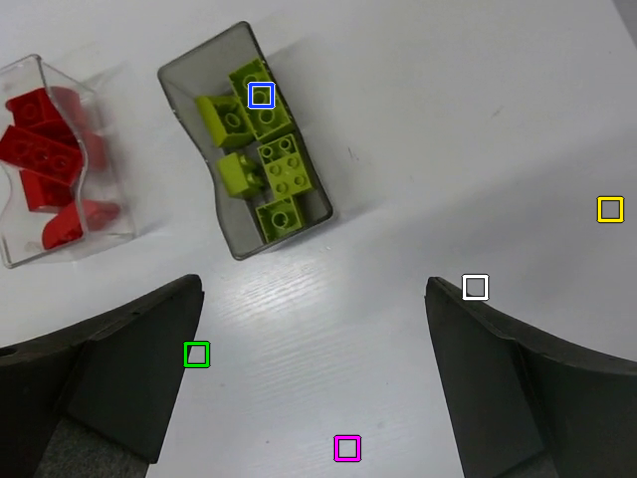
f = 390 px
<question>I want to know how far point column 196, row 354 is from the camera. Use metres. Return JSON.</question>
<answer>{"value_m": 0.351}</answer>
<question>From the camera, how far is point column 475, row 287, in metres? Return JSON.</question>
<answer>{"value_m": 0.314}</answer>
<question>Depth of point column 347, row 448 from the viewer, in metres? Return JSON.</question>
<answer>{"value_m": 0.327}</answer>
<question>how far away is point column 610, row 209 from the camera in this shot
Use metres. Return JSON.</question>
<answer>{"value_m": 0.299}</answer>
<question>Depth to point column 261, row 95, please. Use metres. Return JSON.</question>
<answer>{"value_m": 0.324}</answer>
